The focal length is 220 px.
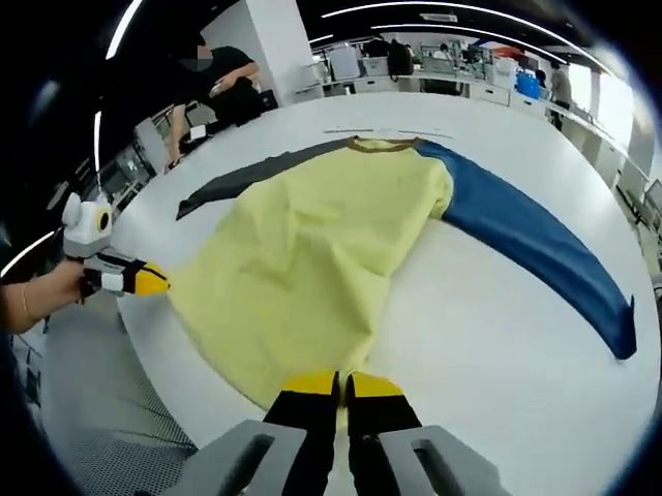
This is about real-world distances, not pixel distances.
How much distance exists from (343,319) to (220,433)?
0.490ft

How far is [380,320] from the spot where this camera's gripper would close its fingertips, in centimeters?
4.0

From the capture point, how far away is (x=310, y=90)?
2062mm

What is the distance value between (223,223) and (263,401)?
0.248 meters

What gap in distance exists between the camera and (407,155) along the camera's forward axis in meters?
0.288

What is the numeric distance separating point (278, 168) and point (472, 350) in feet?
1.261

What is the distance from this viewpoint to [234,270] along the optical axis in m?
0.223

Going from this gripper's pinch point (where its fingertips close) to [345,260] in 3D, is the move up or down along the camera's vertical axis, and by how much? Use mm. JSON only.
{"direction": "up", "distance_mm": 61}

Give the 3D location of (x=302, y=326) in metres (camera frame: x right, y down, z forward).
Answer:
(-0.027, 0.044, 0.158)

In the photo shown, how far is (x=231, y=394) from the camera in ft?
0.481

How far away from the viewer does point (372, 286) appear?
6.39 inches

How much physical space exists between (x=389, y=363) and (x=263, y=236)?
0.187 metres

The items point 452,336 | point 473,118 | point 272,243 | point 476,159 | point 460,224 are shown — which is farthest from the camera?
point 473,118

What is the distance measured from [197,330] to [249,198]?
18.9cm

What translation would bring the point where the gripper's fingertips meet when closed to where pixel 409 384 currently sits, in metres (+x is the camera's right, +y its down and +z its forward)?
(0.036, 0.024, 0.000)

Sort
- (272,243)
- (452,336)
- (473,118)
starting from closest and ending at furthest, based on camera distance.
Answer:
1. (452,336)
2. (272,243)
3. (473,118)

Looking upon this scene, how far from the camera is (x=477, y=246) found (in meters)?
0.177

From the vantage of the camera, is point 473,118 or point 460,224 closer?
point 460,224

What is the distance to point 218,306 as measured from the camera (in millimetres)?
200

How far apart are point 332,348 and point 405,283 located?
80 mm

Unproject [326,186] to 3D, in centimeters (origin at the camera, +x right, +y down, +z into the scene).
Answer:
(-1.7, -10.8, 27.7)

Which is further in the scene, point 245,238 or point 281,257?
point 245,238

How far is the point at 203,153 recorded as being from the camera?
75.8 centimetres

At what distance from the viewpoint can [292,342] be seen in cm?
15.2

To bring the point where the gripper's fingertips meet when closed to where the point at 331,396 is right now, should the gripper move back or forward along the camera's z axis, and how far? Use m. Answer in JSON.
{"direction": "back", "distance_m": 0.049}

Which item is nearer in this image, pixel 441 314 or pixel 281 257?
pixel 441 314

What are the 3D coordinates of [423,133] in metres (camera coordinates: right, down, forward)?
(0.164, -0.261, 0.344)
